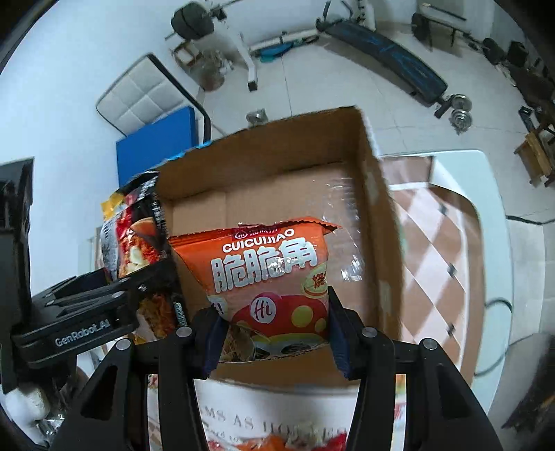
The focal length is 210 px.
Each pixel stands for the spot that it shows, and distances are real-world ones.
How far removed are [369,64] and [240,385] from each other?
1.787 metres

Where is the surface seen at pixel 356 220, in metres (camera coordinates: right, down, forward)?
(0.103, -0.019, 0.259)

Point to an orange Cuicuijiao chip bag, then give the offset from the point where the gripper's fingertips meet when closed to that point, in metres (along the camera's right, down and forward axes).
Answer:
[271, 271], offset (-0.003, -0.022, -0.045)

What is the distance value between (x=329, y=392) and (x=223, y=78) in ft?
6.723

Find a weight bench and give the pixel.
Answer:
[385,59]

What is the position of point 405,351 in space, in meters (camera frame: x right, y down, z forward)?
(0.048, 0.043, 0.060)

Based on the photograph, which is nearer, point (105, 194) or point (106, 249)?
point (106, 249)

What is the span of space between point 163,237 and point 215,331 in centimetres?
9.6

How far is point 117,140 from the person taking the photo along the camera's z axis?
75.6 cm

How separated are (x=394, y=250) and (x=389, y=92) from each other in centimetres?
136.6

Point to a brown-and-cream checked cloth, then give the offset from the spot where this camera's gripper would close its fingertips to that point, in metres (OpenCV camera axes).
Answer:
[437, 243], offset (0.212, -0.025, 0.093)

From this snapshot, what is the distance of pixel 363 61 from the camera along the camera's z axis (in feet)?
3.471

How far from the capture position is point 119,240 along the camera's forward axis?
140 millimetres

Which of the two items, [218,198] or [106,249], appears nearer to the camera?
[106,249]

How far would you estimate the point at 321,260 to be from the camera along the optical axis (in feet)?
0.280

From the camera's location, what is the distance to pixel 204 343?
0.228 feet

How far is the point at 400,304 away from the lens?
0.455 ft

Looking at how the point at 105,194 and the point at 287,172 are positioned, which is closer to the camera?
the point at 287,172

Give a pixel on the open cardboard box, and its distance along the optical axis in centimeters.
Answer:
(375, 194), 19.6 centimeters

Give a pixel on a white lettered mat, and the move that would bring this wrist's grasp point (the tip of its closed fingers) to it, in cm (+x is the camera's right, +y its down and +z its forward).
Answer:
[278, 416], offset (0.4, 25.8, 12.4)

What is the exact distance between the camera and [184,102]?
720mm

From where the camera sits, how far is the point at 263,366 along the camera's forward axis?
276mm
